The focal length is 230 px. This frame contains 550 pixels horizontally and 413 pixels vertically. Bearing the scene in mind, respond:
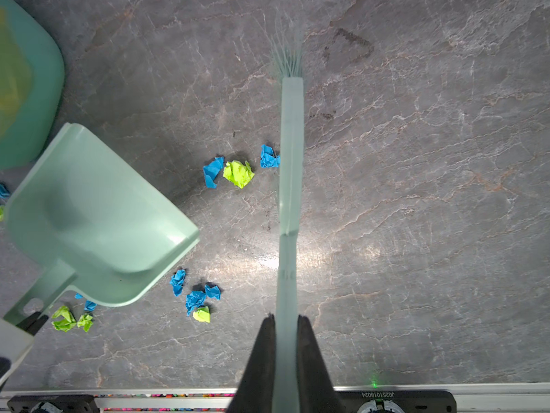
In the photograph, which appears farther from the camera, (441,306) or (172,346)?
(172,346)

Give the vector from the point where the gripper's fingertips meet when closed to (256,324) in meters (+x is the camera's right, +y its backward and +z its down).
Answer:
(-0.028, -0.244, 0.111)

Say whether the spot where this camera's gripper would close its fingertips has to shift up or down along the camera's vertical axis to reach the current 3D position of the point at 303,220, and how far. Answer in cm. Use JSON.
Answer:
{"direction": "up", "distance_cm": 3.2}

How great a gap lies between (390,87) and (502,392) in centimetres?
39.6

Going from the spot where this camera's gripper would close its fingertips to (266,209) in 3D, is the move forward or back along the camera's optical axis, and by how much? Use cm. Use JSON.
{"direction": "forward", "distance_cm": 19.4}

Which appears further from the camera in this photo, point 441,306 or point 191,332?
point 191,332

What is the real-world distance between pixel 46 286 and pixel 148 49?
25.9cm

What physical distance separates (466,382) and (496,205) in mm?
231

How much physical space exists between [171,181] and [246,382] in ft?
0.917

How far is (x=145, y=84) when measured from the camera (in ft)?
0.900

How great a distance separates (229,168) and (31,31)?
0.244m

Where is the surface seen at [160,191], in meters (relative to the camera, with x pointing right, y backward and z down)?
(-0.149, -0.309, -0.019)

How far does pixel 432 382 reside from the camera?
315 mm

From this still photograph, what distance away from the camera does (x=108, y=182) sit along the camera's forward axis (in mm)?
228

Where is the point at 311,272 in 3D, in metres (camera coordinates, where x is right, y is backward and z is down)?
(0.048, -0.301, 0.080)

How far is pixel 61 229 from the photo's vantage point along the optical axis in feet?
0.810

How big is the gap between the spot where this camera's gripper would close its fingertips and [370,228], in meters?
0.210

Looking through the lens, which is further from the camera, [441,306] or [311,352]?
[441,306]

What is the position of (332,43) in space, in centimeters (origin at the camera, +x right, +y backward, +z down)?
(5.9, -22.8, -15.6)

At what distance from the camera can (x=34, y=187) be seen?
22.1 centimetres

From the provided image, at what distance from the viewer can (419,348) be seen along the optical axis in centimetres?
30.4

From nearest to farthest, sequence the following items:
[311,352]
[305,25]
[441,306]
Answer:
[311,352], [305,25], [441,306]

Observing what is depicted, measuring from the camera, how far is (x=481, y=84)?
21.5 cm

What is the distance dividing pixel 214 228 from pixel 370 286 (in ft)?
0.699

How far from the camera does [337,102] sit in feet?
0.795

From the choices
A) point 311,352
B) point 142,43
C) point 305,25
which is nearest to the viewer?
point 311,352

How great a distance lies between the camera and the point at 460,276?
269 mm
